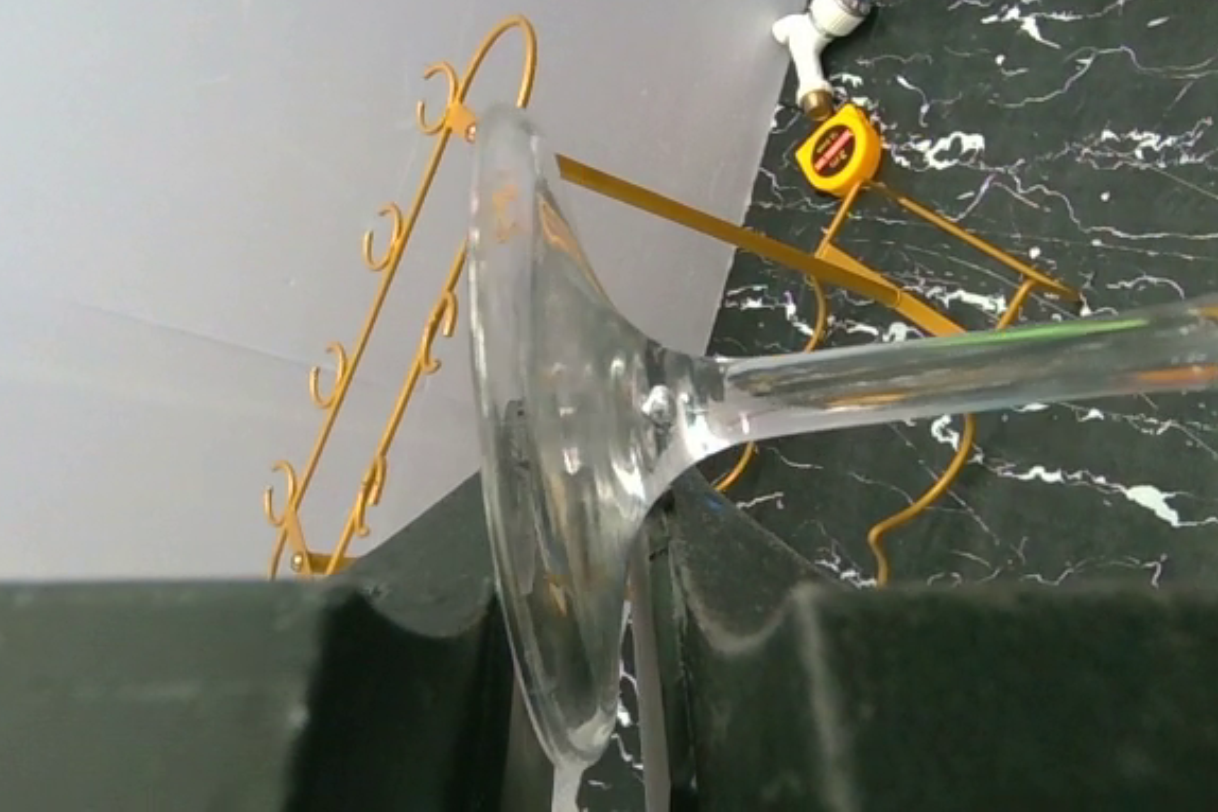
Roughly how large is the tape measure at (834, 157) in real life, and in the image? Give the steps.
Real size ~ 5.6 cm
Endpoints: (808, 175), (875, 130)
Size in the image = sqrt((875 - 808)**2 + (175 - 130)**2) = 81 px
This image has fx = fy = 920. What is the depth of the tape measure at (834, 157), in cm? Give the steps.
Depth = focal length * real size / size in the image = 920 * 5.6 / 81 = 63.6 cm
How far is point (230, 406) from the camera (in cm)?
56.1
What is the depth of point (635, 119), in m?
0.687
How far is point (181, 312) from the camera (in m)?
0.538
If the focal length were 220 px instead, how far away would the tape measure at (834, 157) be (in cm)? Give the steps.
Depth = focal length * real size / size in the image = 220 * 5.6 / 81 = 15.2 cm
